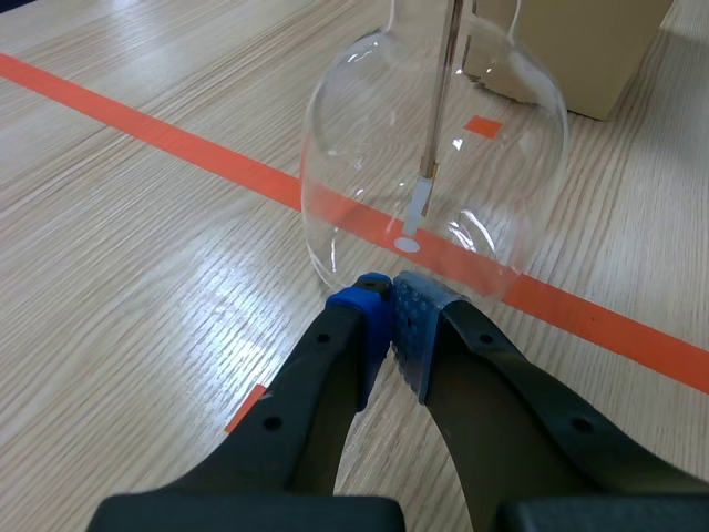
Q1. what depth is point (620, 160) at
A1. About 24.9 cm

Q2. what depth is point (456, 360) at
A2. About 11.0 cm

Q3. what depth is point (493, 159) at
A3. About 24.6 cm

